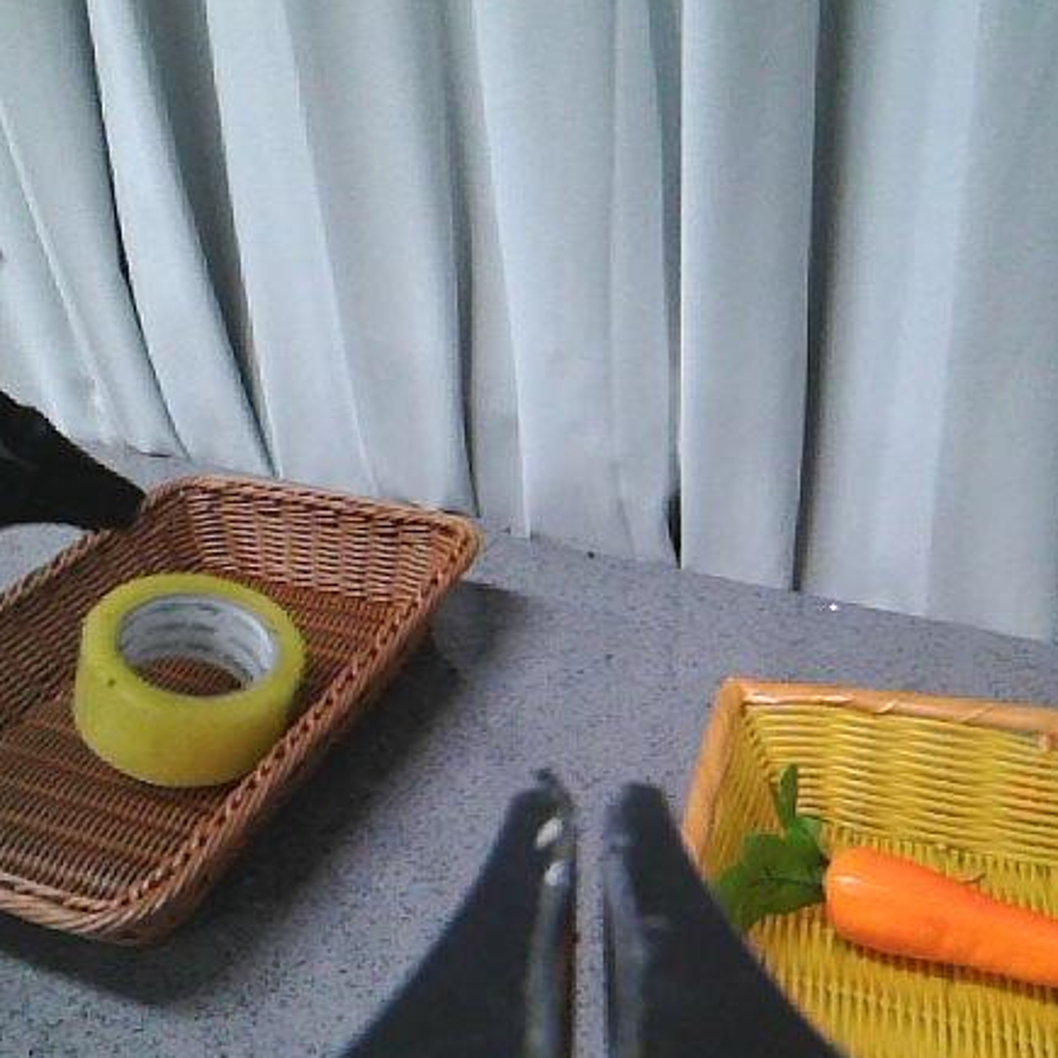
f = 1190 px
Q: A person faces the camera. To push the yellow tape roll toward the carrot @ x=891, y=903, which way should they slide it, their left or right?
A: left
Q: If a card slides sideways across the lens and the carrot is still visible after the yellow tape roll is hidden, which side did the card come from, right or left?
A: left
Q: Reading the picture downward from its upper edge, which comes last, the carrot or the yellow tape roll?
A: the carrot
